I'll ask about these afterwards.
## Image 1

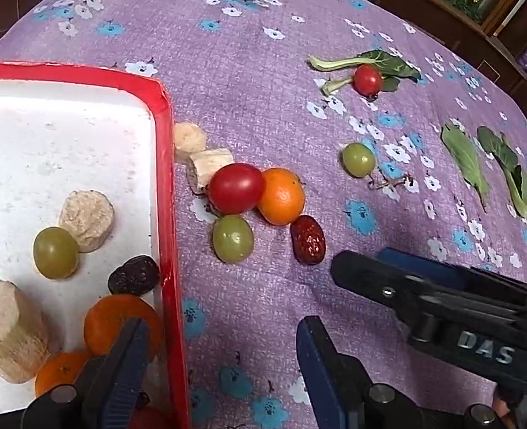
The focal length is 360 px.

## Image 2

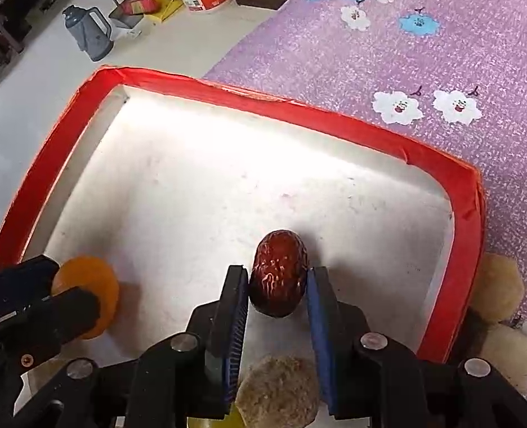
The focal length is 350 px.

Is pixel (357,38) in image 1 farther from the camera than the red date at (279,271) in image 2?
Yes
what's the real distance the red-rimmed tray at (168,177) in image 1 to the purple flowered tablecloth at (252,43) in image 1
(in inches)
8.7
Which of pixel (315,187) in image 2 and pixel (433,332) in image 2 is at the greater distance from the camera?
pixel (315,187) in image 2
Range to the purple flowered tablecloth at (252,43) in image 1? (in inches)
13.5
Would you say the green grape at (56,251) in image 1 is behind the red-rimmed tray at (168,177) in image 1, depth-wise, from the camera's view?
No
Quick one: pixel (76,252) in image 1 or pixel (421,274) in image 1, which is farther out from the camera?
pixel (421,274) in image 1
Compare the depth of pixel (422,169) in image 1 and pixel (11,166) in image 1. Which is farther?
pixel (422,169) in image 1
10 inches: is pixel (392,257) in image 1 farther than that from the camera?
No
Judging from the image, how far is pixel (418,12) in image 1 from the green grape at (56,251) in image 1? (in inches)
58.9
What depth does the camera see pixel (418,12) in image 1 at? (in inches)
46.0
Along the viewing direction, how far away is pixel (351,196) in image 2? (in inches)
5.7
